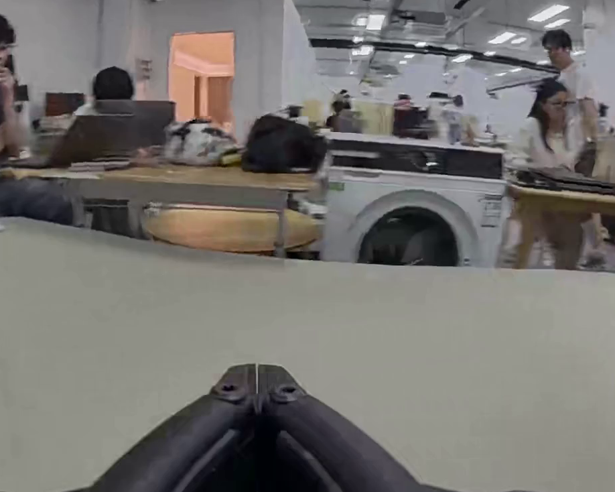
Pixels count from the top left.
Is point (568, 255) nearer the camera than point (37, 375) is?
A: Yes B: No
B
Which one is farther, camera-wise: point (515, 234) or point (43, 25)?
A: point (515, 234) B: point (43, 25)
B
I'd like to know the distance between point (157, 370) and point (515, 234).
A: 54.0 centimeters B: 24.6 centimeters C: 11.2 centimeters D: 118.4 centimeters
D
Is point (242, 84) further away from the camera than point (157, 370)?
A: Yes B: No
A
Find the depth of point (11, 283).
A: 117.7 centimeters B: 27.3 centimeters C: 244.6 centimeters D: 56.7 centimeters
D
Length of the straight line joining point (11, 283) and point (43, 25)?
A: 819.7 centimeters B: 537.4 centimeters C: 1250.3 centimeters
B
